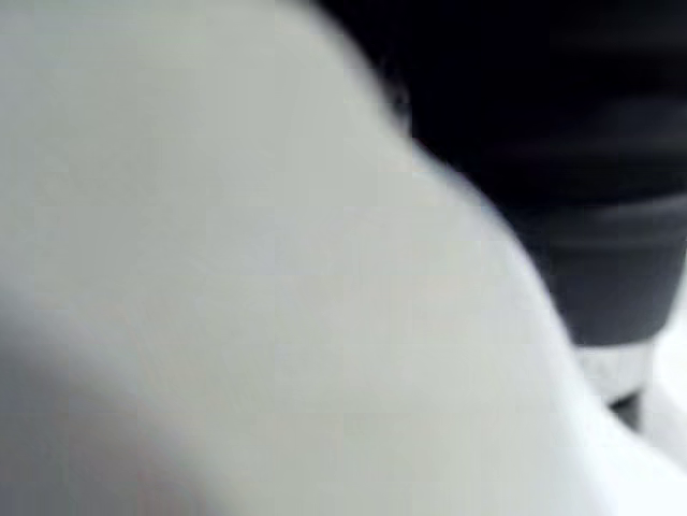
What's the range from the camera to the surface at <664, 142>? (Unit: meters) Depth: 0.087 meters.
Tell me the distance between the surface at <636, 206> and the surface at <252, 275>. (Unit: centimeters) About 12.7 centimeters, straight-line.
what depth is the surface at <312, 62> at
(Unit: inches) The surface at <312, 62> sits about 1.4 inches away.
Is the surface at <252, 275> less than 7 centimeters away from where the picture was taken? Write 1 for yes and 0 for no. 1
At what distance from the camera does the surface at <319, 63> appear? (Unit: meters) 0.037 meters from the camera.
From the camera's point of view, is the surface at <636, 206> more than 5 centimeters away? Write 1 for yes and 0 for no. 1
